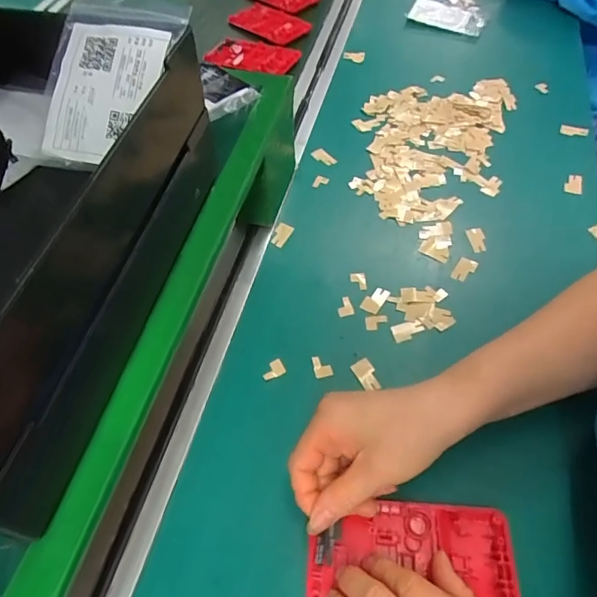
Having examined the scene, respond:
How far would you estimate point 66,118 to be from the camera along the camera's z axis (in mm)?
269

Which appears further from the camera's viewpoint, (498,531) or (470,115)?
(470,115)

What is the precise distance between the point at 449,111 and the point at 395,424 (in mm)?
402

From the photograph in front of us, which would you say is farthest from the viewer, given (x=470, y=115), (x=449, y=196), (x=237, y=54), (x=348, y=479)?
(x=237, y=54)

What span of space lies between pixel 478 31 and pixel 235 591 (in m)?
0.74

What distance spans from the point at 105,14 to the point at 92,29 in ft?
0.05

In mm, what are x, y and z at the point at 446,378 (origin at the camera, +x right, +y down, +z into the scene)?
(92, 49, 318)

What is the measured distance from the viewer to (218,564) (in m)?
0.55

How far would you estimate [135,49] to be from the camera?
26.9 cm

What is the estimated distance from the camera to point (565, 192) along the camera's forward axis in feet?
1.63

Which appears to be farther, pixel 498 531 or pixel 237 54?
pixel 237 54

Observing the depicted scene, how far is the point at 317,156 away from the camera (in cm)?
52.8

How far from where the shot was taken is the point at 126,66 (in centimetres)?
26.8

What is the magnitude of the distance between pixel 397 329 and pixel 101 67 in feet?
0.93

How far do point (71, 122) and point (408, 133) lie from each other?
0.38 meters

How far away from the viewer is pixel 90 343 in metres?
0.32

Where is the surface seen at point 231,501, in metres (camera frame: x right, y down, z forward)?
(-0.076, 0.230, 0.582)

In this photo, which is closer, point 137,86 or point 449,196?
point 137,86

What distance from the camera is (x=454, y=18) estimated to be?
672 millimetres

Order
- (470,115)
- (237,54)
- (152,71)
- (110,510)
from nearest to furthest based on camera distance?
(152,71) < (110,510) < (470,115) < (237,54)

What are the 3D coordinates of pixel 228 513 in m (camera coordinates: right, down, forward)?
(-0.079, 0.242, 0.576)

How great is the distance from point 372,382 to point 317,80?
1.273 ft

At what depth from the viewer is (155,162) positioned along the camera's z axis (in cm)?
52.7
